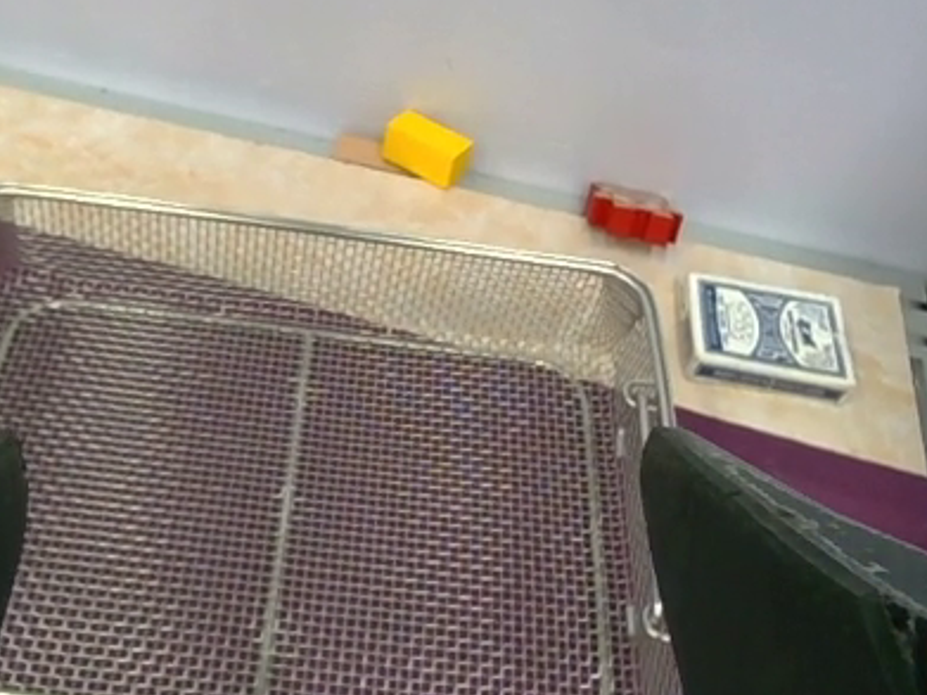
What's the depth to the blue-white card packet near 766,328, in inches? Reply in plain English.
The estimated depth of the blue-white card packet near 766,328 from the camera is 22.7in.
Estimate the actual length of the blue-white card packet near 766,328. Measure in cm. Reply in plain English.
Physically, the blue-white card packet near 766,328 is about 8.9cm in length.
